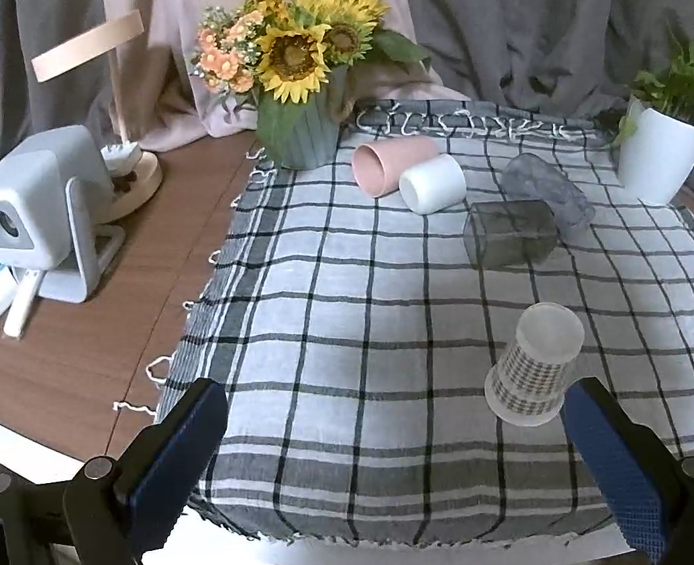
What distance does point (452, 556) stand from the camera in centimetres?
29.4

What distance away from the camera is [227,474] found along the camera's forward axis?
30.6 centimetres

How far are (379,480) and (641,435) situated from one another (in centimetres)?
26.1

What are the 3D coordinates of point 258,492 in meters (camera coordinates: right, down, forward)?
(-0.074, 0.167, 0.296)

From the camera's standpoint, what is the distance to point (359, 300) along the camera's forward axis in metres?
0.427

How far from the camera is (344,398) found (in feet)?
1.151

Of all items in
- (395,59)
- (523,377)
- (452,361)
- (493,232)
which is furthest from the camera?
(395,59)

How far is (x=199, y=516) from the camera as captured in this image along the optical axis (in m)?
0.311

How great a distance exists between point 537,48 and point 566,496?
0.642 m

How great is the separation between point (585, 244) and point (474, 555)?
387mm

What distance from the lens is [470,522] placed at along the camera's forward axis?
10.80 inches

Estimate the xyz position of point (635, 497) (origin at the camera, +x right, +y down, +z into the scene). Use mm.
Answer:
(58, 46, 61)

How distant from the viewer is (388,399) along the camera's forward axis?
13.66 inches

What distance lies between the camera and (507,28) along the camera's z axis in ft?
1.743

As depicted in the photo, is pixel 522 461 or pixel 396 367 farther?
pixel 396 367

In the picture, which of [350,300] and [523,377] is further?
[350,300]

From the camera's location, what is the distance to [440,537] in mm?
287

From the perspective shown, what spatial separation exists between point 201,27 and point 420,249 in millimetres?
384

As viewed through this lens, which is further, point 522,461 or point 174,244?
point 174,244

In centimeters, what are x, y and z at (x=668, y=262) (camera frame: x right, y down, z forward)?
(42.3, -2.2, 42.4)

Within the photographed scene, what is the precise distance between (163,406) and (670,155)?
27.95 inches

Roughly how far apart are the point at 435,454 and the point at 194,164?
59.8cm

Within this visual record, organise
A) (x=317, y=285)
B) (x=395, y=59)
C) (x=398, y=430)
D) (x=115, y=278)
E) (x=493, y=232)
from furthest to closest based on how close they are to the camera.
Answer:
1. (x=395, y=59)
2. (x=115, y=278)
3. (x=317, y=285)
4. (x=493, y=232)
5. (x=398, y=430)
